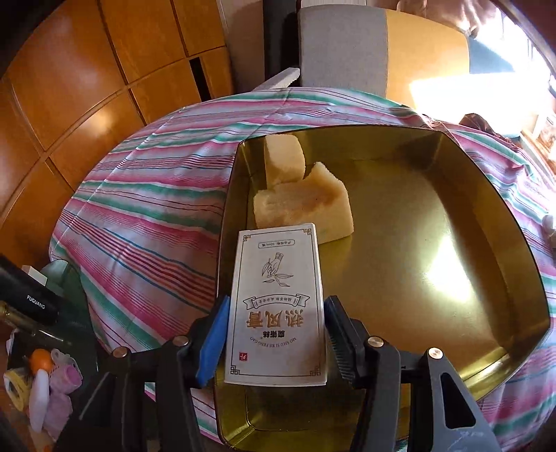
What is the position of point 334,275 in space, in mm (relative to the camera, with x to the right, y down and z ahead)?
(48, 26, 171)

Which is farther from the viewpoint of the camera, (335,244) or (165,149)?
(165,149)

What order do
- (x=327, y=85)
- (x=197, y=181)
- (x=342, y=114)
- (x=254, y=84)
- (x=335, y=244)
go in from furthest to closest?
(x=254, y=84)
(x=327, y=85)
(x=342, y=114)
(x=197, y=181)
(x=335, y=244)

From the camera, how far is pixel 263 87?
54.5 cm

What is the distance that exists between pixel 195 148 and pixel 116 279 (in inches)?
9.99

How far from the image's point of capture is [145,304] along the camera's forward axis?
177mm

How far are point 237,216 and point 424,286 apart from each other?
6.90 inches

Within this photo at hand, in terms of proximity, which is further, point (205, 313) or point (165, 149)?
point (165, 149)

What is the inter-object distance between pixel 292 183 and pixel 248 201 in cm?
6.1

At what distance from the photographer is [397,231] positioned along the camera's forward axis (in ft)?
0.60

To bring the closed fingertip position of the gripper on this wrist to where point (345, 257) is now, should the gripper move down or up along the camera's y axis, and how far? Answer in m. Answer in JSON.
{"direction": "up", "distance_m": 0.022}

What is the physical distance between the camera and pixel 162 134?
0.42 meters

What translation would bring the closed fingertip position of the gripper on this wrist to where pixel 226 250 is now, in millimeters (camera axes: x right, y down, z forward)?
(-34, -30, 13)

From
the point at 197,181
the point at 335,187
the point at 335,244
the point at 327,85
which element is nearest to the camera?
the point at 335,187

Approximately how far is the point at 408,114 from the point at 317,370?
17.90 inches

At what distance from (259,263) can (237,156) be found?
134 mm

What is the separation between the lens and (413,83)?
1.807ft

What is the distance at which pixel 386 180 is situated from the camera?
0.732ft

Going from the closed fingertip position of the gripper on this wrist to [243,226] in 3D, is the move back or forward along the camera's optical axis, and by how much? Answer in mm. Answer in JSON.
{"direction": "forward", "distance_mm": 56}

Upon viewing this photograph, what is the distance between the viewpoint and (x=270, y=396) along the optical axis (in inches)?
4.84

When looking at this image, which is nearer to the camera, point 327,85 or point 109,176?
point 109,176

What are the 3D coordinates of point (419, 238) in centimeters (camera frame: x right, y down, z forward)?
(14.1, -0.4, 17.5)

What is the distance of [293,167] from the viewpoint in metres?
0.18

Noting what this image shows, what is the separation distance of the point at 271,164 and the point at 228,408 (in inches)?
7.35

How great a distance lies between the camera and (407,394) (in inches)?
4.04

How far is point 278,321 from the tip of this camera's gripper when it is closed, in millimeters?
29

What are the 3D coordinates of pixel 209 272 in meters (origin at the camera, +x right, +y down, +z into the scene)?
(-0.062, 0.027, 0.190)
